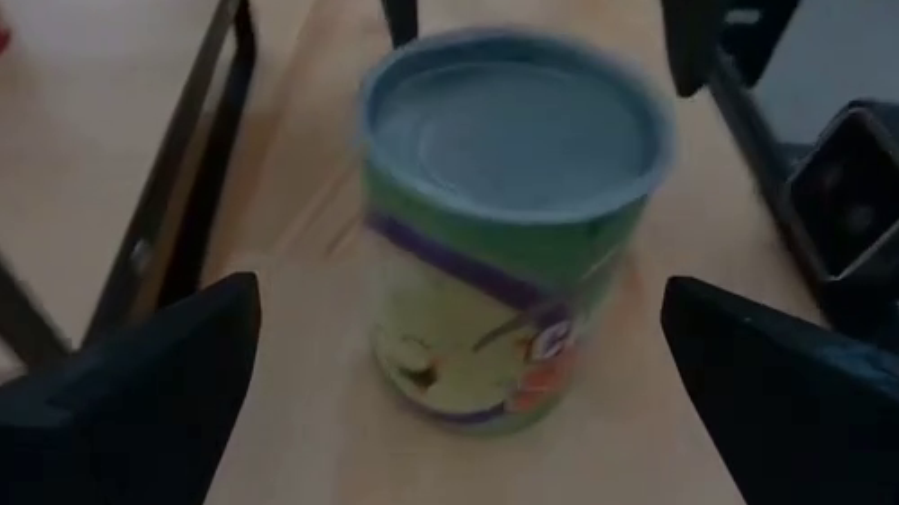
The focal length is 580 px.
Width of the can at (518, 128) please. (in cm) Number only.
5.3

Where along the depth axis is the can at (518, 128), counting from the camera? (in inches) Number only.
5.0

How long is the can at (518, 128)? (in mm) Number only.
102

